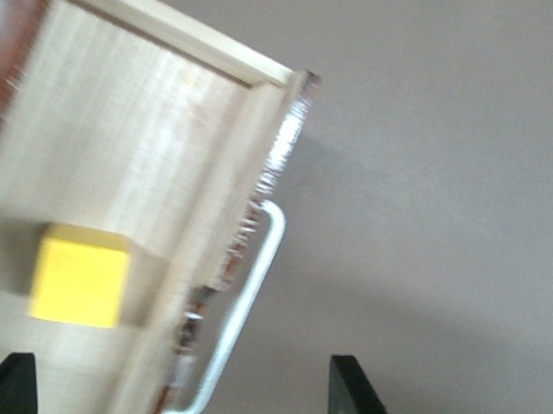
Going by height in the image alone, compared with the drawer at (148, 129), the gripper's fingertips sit lower.
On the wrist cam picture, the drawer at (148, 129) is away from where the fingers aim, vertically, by 9.0 cm up.
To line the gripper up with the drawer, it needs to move 3.5 cm left.
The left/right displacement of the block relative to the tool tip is 6.9 cm left.
